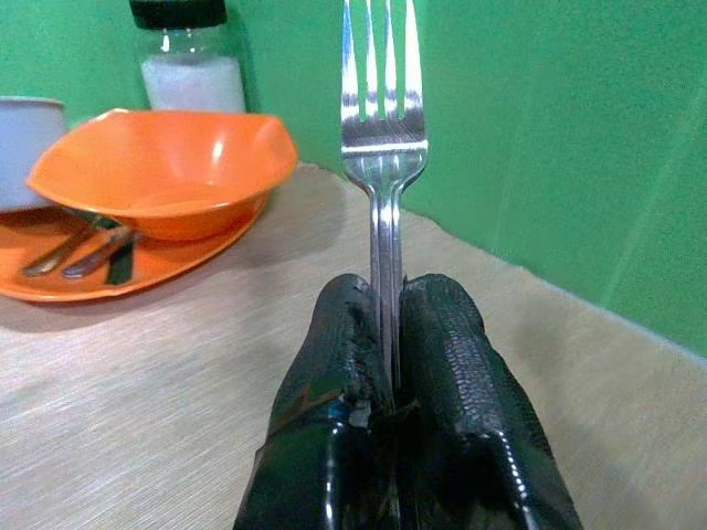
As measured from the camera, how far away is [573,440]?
212 mm

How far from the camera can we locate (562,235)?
0.867 feet

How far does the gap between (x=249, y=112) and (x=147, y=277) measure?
283 mm

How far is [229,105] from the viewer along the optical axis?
48.2cm

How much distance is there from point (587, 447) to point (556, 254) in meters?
0.11

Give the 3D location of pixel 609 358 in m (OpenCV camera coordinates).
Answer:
(0.144, 0.054, 0.252)

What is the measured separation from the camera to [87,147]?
0.35 meters

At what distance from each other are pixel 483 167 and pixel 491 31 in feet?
0.26

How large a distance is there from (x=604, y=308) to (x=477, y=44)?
6.79 inches

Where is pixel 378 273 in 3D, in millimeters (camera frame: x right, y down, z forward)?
(5, 2, 95)

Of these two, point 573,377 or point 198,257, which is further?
point 198,257

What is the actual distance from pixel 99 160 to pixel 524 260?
1.085 ft

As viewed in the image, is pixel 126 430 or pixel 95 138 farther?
pixel 95 138

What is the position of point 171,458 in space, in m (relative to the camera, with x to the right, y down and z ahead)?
(-0.084, 0.090, 0.203)

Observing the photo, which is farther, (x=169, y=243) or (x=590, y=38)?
(x=169, y=243)

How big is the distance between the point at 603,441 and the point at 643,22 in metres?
0.19

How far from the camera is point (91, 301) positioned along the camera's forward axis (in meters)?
0.29

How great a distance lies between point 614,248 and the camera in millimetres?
243

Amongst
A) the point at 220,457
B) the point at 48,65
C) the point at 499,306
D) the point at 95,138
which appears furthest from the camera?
the point at 48,65

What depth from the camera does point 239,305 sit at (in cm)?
28.9

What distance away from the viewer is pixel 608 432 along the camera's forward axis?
8.49 inches

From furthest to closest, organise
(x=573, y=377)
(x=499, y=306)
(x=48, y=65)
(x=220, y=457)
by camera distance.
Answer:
(x=48, y=65) → (x=499, y=306) → (x=573, y=377) → (x=220, y=457)

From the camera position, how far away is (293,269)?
0.32 metres
